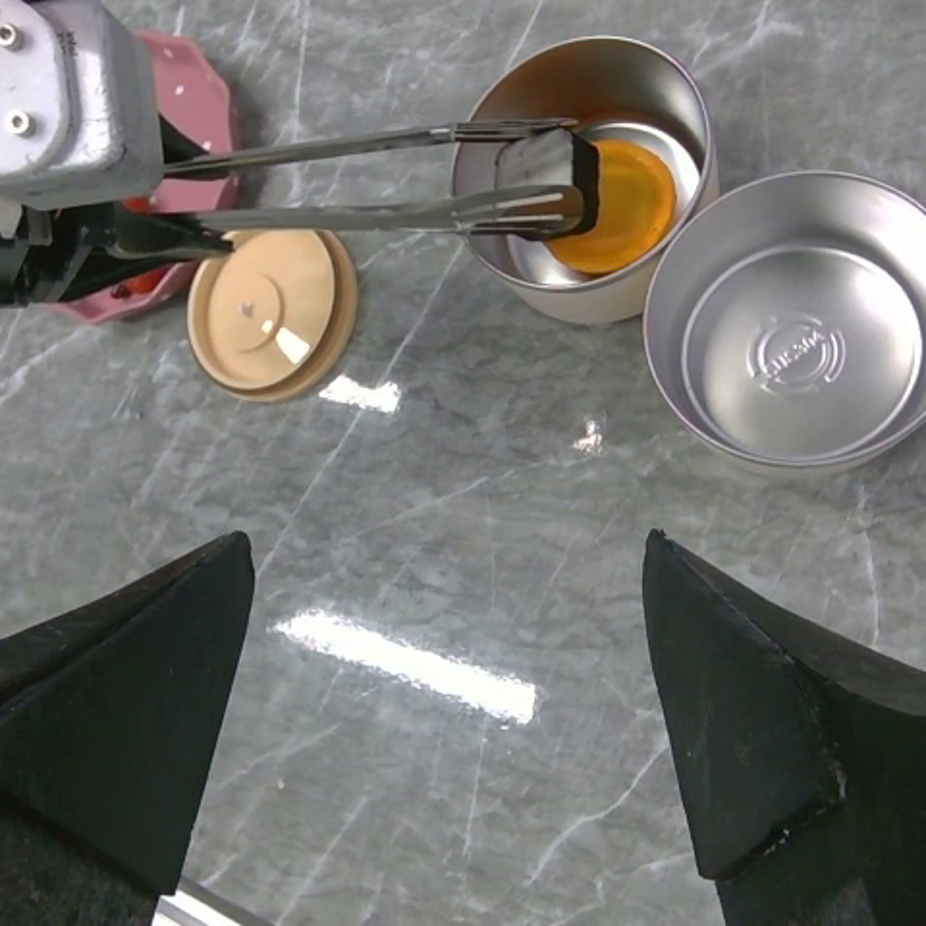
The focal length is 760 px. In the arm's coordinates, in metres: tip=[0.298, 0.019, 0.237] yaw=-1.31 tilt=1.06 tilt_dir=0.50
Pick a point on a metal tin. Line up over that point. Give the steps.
Metal tin: at (624, 87)
Spot straight below the gripper: (651, 561)
Error right in the picture ≈ 0.001 m
Error up in the picture ≈ 0.219 m
Picture right, in the arm's axes = (cos(yaw), sin(yaw)) = (cos(-1.31), sin(-1.31)) = (0.258, -0.966)
Picture up, in the arm's axes = (-sin(yaw), cos(yaw)) = (0.966, 0.258)
Move = error right · picture right + error up · picture up = 0.001 · (0.258, -0.966) + 0.219 · (0.966, 0.258) = (0.212, 0.056) m
New position = tip + move = (0.298, 0.019) + (0.212, 0.056) = (0.510, 0.075) m
Distance to move = √(0.212² + 0.056²) = 0.219 m
Lined up already (within 0.02 m)? 0.219 ≥ 0.02, so no
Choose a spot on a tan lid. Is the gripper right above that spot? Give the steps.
Tan lid: at (272, 307)
Spot straight below the gripper: (651, 561)
Error right in the picture ≈ -0.212 m
Error up in the picture ≈ 0.148 m
Picture right, in the arm's axes = (cos(yaw), sin(yaw)) = (cos(-1.31), sin(-1.31)) = (0.258, -0.966)
Picture up, in the arm's axes = (-sin(yaw), cos(yaw)) = (0.966, 0.258)
Move = error right · picture right + error up · picture up = -0.212 · (0.258, -0.966) + 0.148 · (0.966, 0.258) = (0.088, 0.243) m
New position = tip + move = (0.298, 0.019) + (0.088, 0.243) = (0.386, 0.262) m
Distance to move = √(0.088² + 0.243²) = 0.258 m
Lined up (within 0.02 m)? 0.258 ≥ 0.02, so no
